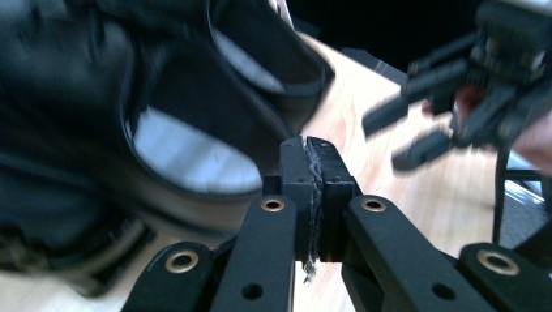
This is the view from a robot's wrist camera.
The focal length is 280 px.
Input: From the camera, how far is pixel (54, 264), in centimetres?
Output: 18.9 cm.
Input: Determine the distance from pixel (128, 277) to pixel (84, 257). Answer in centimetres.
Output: About 8.4 cm, straight-line.
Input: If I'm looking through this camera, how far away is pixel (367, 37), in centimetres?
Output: Roughly 126.1 cm.
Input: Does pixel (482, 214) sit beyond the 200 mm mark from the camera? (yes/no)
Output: yes
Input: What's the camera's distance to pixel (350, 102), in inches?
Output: 18.2 in.
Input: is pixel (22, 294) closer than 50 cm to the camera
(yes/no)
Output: yes
